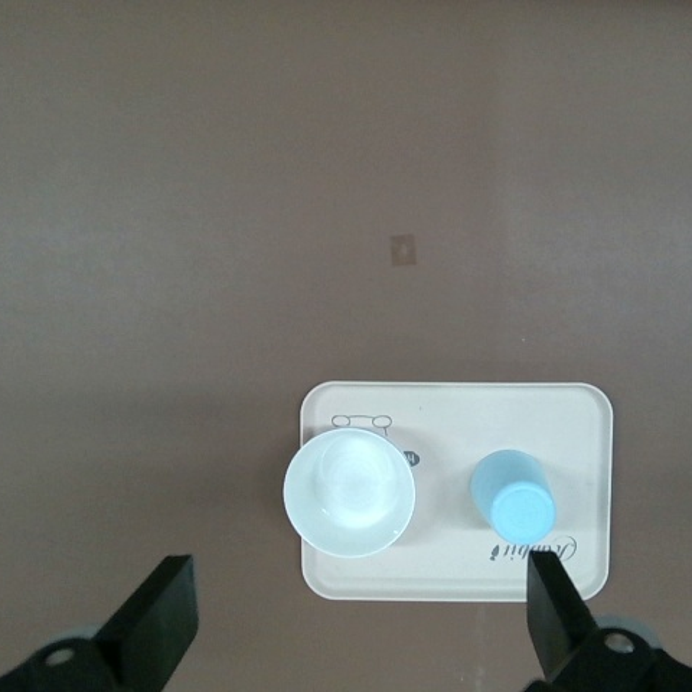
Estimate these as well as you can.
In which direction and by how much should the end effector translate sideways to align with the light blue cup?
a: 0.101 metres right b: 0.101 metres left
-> a: 0.101 metres right
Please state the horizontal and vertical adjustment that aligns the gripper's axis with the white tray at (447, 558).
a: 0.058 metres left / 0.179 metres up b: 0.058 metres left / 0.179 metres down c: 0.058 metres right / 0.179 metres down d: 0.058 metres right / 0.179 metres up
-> c: 0.058 metres right / 0.179 metres down
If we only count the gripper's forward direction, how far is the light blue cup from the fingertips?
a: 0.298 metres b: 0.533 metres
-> a: 0.298 metres
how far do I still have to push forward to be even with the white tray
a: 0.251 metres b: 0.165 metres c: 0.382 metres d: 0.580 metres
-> c: 0.382 metres
